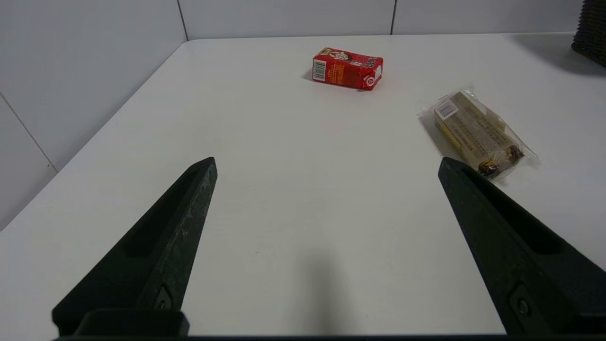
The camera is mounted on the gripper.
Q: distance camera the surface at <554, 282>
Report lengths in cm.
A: Depth: 7.2 cm.
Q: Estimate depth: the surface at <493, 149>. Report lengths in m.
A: I'd estimate 0.283 m.
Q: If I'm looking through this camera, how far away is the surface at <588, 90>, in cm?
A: Its depth is about 41.8 cm.
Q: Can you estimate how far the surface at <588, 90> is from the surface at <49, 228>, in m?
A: It comes to 0.658 m.
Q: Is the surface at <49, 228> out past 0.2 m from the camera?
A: yep
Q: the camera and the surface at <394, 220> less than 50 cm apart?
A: yep
